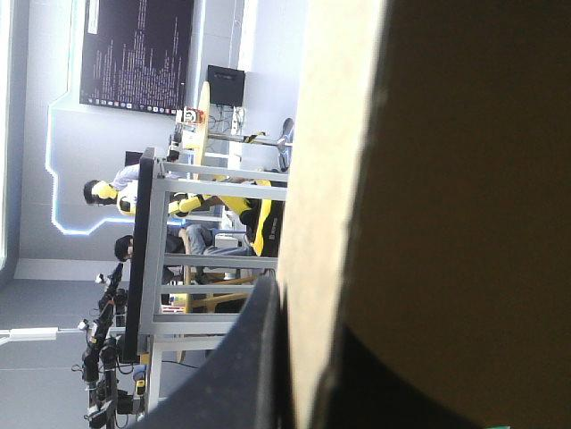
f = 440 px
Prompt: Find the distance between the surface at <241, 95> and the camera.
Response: 536.5 centimetres

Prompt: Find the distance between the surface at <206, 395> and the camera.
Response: 6.7 centimetres

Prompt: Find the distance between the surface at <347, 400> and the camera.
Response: 6.4 centimetres

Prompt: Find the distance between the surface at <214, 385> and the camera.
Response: 7.0 centimetres

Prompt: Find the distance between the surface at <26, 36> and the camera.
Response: 508.4 centimetres

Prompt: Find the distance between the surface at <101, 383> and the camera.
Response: 193.6 centimetres

